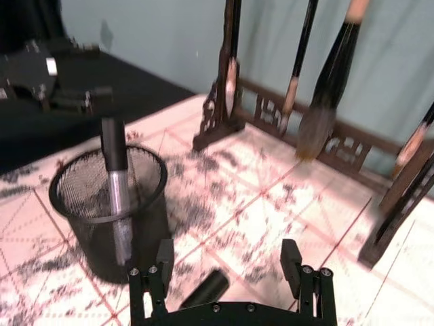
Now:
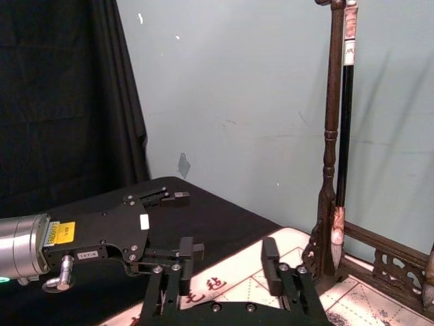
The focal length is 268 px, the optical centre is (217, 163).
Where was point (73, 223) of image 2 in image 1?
out of view
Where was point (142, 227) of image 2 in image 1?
[50, 71]
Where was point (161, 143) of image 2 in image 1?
[76, 9]
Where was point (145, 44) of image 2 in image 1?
out of view
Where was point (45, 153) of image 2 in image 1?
out of view
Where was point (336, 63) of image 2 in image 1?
out of view
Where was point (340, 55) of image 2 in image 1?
out of view
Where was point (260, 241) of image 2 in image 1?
[177, 104]
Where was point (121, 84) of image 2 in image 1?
out of view
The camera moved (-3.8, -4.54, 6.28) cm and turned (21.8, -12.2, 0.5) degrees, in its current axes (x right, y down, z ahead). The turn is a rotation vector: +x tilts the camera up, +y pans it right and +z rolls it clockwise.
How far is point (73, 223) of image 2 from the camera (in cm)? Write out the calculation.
Match in image 1: out of view, so can't triangulate
Estimated depth ~ 27.0 cm
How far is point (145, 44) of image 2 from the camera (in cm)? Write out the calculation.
Match in image 1: out of view, so can't triangulate
Estimated depth ~ 74.4 cm
